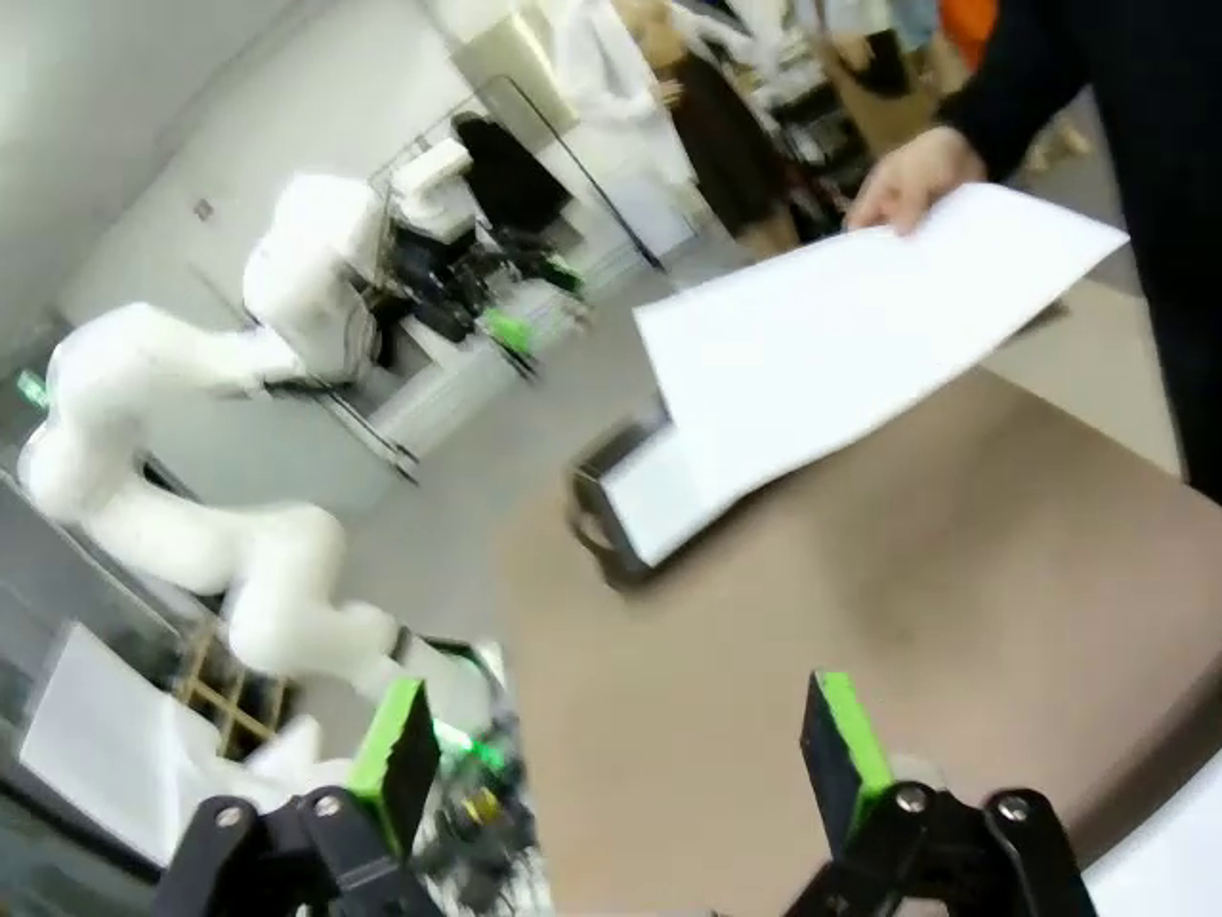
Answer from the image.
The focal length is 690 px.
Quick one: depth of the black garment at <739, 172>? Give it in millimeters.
2068 millimetres
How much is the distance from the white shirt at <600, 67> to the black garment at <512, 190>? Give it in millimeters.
2055 millimetres
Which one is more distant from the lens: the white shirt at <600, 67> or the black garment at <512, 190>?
the black garment
